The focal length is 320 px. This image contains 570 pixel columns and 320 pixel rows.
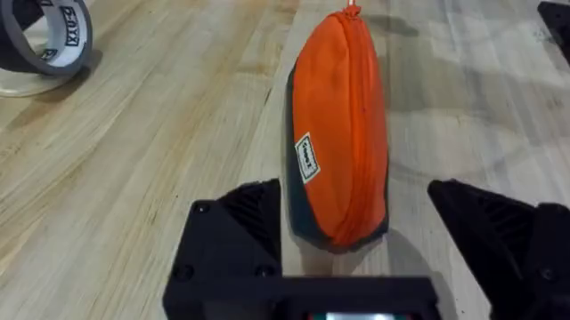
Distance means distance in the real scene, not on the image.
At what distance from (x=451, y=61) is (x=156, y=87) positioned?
36.8 cm

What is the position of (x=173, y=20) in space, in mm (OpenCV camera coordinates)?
(-147, -192, 436)

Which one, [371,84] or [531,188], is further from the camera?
[531,188]

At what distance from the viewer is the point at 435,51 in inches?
17.15

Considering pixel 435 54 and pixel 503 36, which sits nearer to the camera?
pixel 435 54

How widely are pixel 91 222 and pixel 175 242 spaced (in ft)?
0.229

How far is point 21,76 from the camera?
0.338m

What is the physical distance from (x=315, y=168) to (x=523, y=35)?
0.447 m

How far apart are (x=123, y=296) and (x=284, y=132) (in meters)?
0.196

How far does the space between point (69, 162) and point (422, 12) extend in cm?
50.9

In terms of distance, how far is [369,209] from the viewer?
0.220m

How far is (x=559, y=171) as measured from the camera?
32.1cm

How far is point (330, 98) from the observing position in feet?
0.813

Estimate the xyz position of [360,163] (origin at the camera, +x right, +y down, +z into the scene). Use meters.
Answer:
(0.050, 0.000, 0.209)

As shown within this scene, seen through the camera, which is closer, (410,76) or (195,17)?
(410,76)

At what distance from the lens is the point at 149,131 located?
0.315 meters

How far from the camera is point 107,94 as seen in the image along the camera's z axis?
0.342 m

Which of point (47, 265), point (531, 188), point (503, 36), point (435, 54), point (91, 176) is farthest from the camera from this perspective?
point (503, 36)

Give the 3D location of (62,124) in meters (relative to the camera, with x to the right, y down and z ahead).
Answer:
(-0.212, -0.038, 0.313)

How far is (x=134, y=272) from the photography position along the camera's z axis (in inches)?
9.18

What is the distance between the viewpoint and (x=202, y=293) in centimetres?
9.8

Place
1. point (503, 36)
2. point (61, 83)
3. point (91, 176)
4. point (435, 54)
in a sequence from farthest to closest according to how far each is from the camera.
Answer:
point (503, 36) > point (435, 54) > point (61, 83) > point (91, 176)

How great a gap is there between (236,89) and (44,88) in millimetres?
197
